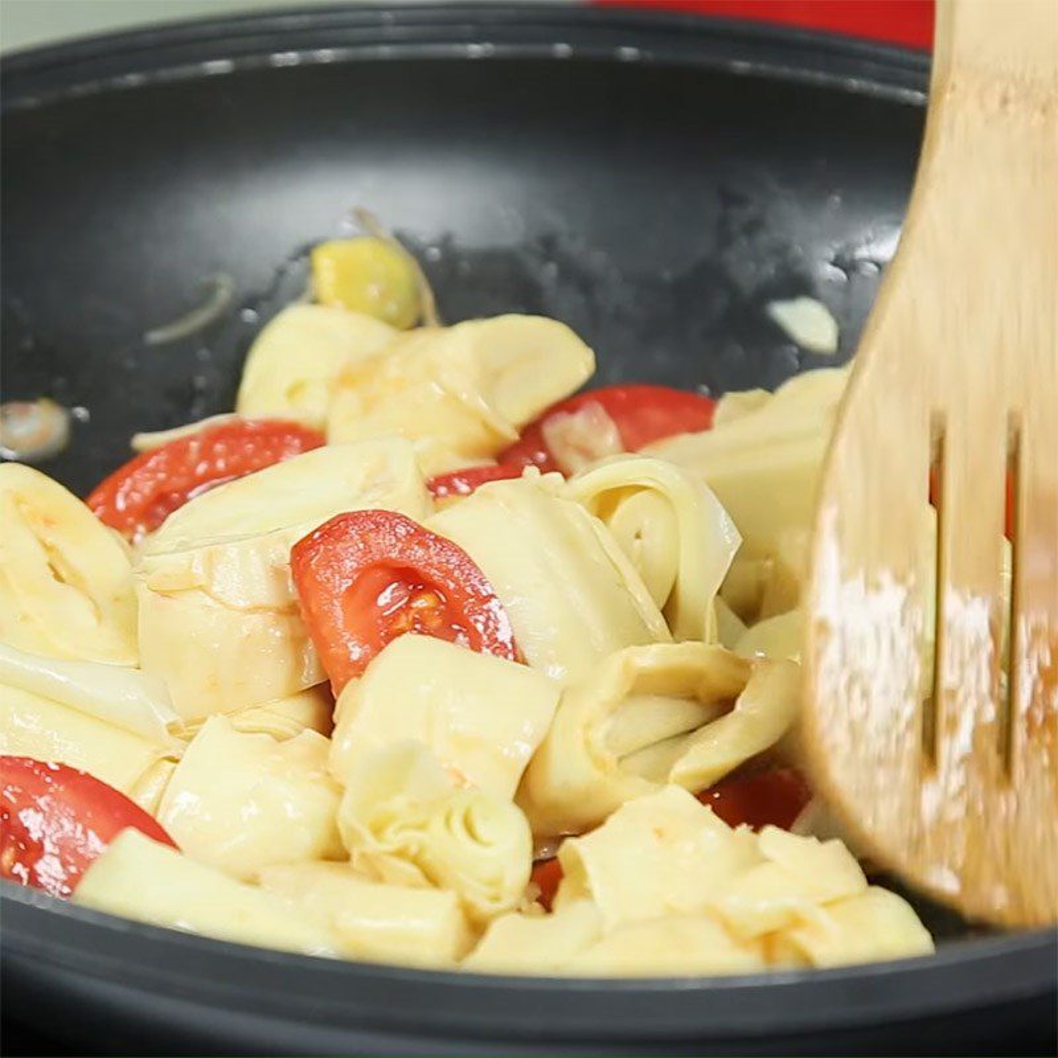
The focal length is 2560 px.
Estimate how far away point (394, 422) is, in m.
0.513
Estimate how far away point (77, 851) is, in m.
0.409
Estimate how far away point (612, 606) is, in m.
0.455
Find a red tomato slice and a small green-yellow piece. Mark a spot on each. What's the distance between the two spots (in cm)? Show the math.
Red tomato slice: pixel (195, 470), depth ≈ 50.5 cm
Small green-yellow piece: pixel (368, 279), depth ≈ 55.2 cm
Difference in the image plane ≈ 5.2 cm
Depth difference = 55.2 - 50.5 = 4.7 cm
Total distance = √(difference in the image plane² + depth difference²) = √(5.2² + 4.7²) = 7.0 cm
